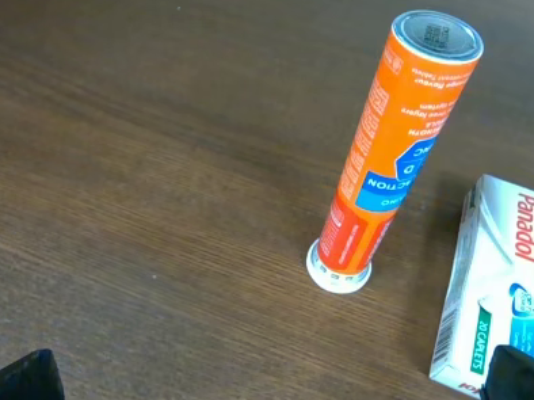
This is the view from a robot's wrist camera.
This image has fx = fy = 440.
- Is the orange cylindrical tube at (434, 46) most distant from the left or right edge of the photo?
- left
- After the wrist spins the camera 360 degrees about its viewing axis, where does the orange cylindrical tube at (434, 46) appear, right or left?
- right
- In a selfie-style mirrored version of this photo, is the white Panadol box at (507, 308) on the right side?
- no
